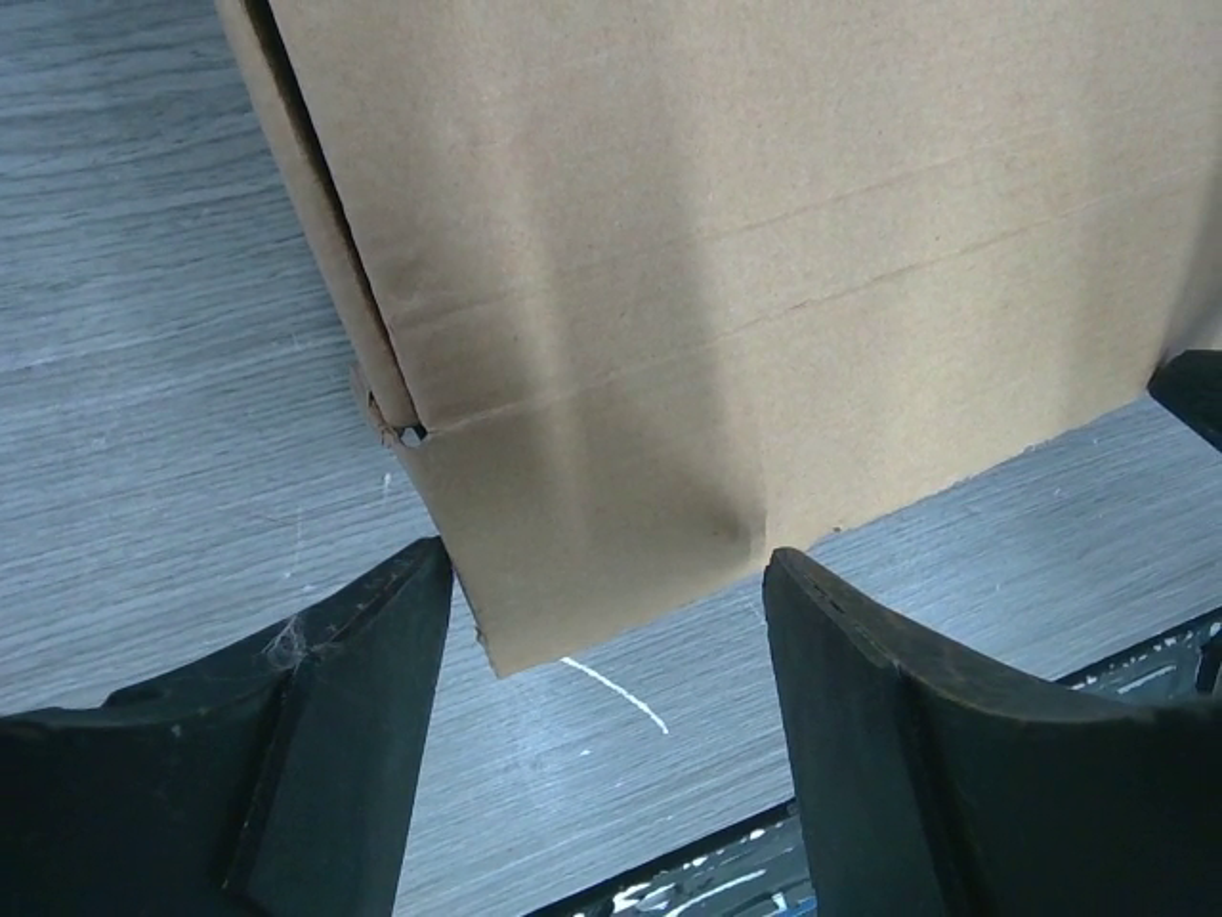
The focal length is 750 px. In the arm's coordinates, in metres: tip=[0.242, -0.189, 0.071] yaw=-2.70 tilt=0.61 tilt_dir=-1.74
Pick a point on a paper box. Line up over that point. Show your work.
Paper box: at (707, 277)
Where the gripper would land: (601, 547)
Gap right in the image ~ 0.015 m
Gap up in the image ~ 0.054 m
Image right, in the arm's axes = (cos(yaw), sin(yaw)) = (cos(-2.70), sin(-2.70)) = (-0.904, -0.427)
Image up, in the arm's axes = (-sin(yaw), cos(yaw)) = (0.427, -0.904)
Move = gap right * image right + gap up * image up = 0.015 * (-0.904, -0.427) + 0.054 * (0.427, -0.904) = (0.009, -0.055) m
Goal = tip + move = (0.242, -0.189) + (0.009, -0.055) = (0.251, -0.244) m
Length of the move = sqrt(0.009**2 + (-0.055)**2) = 0.056 m
Already lined up (within 0.02 m)? 0.056 >= 0.02, so no
